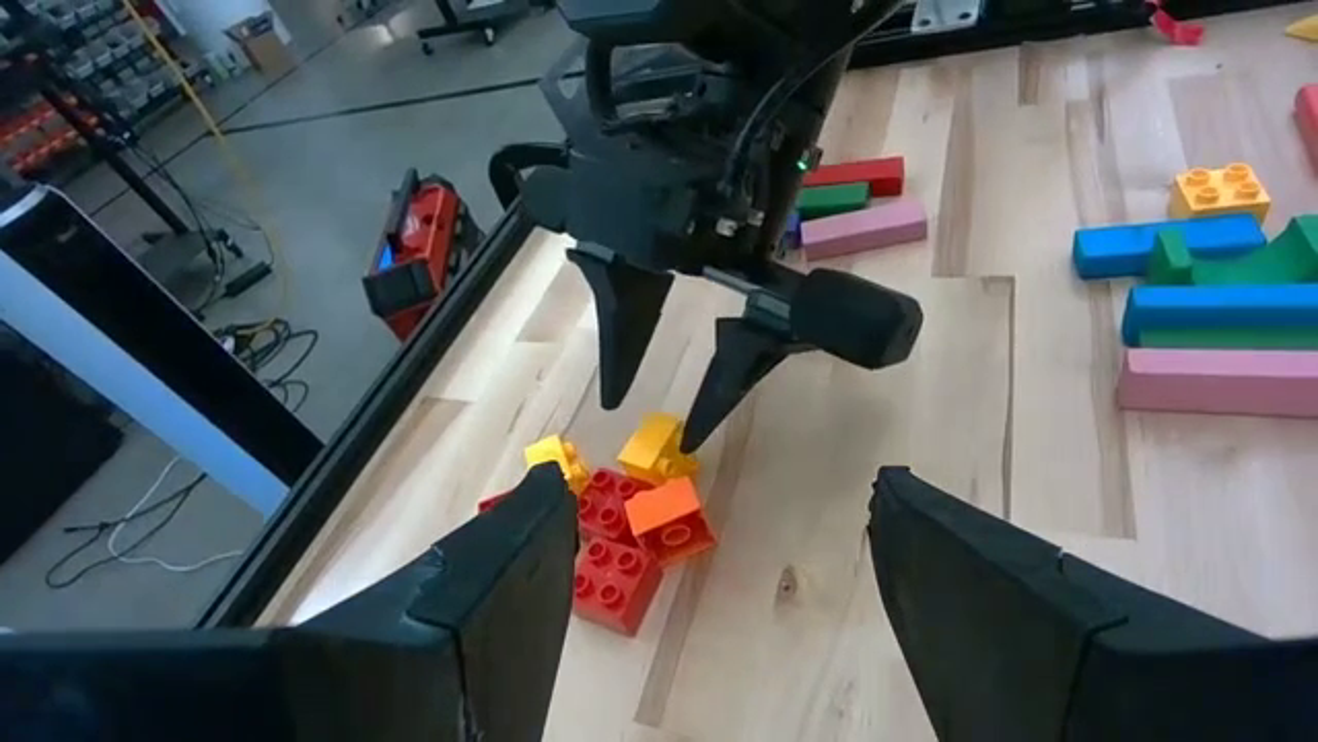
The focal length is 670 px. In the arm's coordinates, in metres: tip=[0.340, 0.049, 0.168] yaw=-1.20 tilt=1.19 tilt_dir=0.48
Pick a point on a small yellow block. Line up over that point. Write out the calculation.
Small yellow block: pixel (651, 460)
Going straight down, the gripper lands: below the picture
Error right in the picture: about -0.057 m
Error up in the picture: about 0.134 m
Picture right, in the arm's axes = (cos(yaw), sin(yaw)) = (cos(-1.20), sin(-1.20)) = (0.362, -0.932)
Picture up, in the arm's axes = (-sin(yaw), cos(yaw)) = (0.932, 0.362)
Move = error right * picture right + error up * picture up = -0.057 * (0.362, -0.932) + 0.134 * (0.932, 0.362) = (0.104, 0.102) m
New position = tip + move = (0.340, 0.049) + (0.104, 0.102) = (0.444, 0.151) m
Distance to move = sqrt(0.104^2 + 0.102^2) = 0.146 m
Lined up already (within 0.02 m)? 0.146 >= 0.02, so no
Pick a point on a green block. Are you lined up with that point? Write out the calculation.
Green block: pixel (826, 198)
Going straight down, the gripper lands: below the picture
Error right in the picture: about 0.059 m
Error up in the picture: about 0.333 m
Picture right, in the arm's axes = (cos(yaw), sin(yaw)) = (cos(-1.20), sin(-1.20)) = (0.362, -0.932)
Picture up, in the arm's axes = (-sin(yaw), cos(yaw)) = (0.932, 0.362)
Move = error right * picture right + error up * picture up = 0.059 * (0.362, -0.932) + 0.333 * (0.932, 0.362) = (0.332, 0.066) m
New position = tip + move = (0.340, 0.049) + (0.332, 0.066) = (0.672, 0.115) m
Distance to move = sqrt(0.332^2 + 0.066^2) = 0.338 m
Lined up (within 0.02 m)? 0.338 >= 0.02, so no
